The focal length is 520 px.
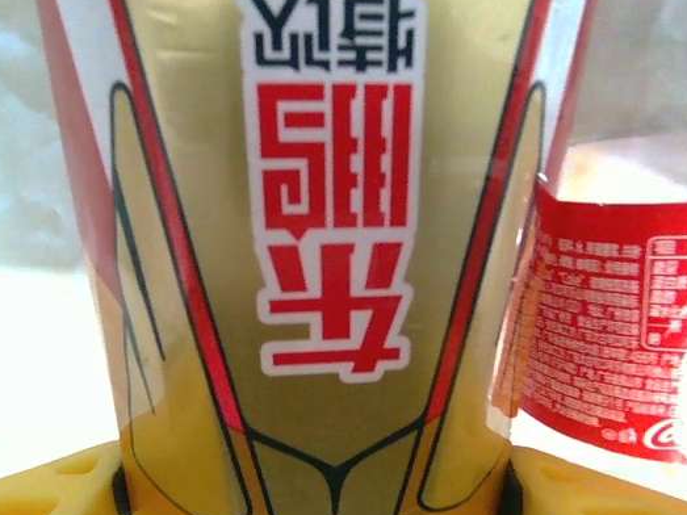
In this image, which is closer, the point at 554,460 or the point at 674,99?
the point at 554,460

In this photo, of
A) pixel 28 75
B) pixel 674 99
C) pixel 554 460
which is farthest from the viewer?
pixel 674 99

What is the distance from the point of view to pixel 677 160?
0.445 ft

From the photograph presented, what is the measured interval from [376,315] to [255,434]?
2.1 centimetres

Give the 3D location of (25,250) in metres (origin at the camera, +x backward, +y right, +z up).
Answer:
(-0.120, -0.077, 0.002)

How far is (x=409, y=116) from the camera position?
55mm

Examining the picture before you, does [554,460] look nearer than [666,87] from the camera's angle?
Yes

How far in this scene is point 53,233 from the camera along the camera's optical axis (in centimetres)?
12.0

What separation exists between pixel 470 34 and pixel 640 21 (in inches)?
3.75

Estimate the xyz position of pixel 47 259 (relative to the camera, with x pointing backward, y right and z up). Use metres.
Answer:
(-0.121, -0.072, 0.000)

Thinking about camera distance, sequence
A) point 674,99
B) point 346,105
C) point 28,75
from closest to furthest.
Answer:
point 346,105, point 28,75, point 674,99

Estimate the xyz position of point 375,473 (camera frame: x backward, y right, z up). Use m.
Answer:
(-0.068, 0.004, -0.029)

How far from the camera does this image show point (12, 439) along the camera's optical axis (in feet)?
0.438

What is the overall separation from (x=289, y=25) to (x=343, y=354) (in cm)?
3.6

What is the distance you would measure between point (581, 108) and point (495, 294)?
0.085 metres

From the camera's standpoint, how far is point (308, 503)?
6.8 cm

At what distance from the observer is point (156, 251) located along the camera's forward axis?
0.185 feet

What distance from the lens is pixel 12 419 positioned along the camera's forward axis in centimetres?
13.2

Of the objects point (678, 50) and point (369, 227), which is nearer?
point (369, 227)

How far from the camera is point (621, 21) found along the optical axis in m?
0.124

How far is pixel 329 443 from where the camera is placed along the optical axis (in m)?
0.065

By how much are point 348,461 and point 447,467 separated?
0.047 feet

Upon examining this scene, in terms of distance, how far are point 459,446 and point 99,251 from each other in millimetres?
53
